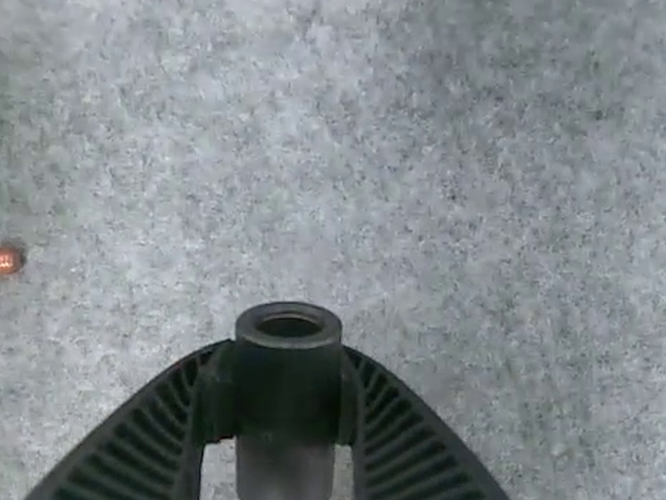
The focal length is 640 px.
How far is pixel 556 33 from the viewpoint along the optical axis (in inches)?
8.95

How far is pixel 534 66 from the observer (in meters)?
0.229

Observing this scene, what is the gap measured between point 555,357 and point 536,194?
0.061m

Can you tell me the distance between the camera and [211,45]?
231mm

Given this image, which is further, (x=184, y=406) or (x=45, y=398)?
(x=45, y=398)

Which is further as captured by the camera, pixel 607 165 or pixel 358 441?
pixel 607 165

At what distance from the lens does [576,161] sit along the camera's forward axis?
0.764 feet

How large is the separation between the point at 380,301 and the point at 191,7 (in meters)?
0.126

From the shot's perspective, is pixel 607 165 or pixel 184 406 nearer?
pixel 184 406

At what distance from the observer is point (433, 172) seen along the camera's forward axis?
235 millimetres

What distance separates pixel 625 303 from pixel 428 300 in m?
0.071

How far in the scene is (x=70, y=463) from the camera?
9.1 centimetres

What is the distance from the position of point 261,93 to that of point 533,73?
3.80 inches

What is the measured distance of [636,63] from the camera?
228mm

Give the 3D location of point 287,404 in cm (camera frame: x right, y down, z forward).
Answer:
(-0.8, 2.8, 11.6)

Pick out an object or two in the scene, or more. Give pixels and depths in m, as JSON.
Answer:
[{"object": "black sleeve", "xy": [288, 393], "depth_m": 0.115}]

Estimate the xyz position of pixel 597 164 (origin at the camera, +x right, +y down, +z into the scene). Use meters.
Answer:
(0.094, -0.031, 0.233)

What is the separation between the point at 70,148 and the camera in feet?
0.779
